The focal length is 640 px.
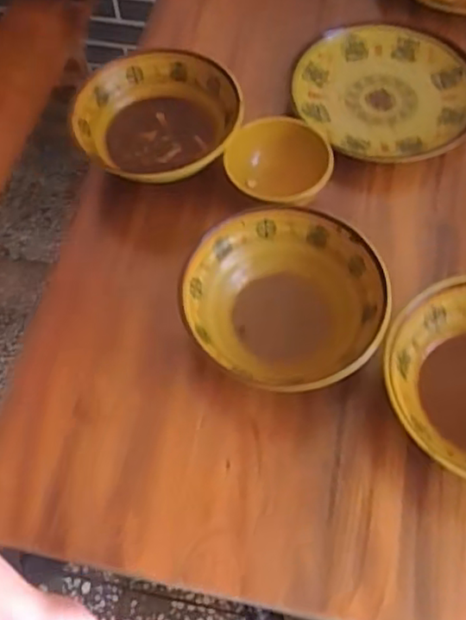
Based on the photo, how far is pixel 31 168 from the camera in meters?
1.725

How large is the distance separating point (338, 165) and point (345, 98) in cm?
10.6

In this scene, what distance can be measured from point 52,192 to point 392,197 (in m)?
1.212

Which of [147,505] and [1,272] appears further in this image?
[1,272]

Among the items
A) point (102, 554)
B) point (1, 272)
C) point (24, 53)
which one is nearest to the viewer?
point (102, 554)

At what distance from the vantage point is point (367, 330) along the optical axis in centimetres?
57.5

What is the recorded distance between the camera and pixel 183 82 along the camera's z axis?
0.736 meters

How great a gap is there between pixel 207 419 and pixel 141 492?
0.291ft

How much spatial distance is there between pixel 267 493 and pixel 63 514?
179mm

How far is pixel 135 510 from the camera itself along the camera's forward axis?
561mm

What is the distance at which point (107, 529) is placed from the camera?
0.551 metres

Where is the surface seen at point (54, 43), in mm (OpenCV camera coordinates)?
(-363, -542, 1289)

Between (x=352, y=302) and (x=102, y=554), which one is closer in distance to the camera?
(x=102, y=554)

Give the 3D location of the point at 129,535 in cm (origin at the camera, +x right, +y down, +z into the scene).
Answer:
(-8.8, 19.3, 55.0)

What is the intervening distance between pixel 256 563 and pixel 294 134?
1.391ft

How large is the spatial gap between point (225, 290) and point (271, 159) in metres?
0.172

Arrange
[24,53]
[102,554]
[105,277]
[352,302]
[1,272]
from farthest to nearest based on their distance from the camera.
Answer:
[1,272] → [24,53] → [105,277] → [352,302] → [102,554]

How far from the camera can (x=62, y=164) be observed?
69.16 inches

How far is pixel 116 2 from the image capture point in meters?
1.492

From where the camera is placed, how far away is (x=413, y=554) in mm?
542

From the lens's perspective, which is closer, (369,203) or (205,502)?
(205,502)

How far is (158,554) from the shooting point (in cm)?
54.4

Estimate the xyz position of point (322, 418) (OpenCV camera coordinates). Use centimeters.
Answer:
(8.3, 10.1, 59.8)
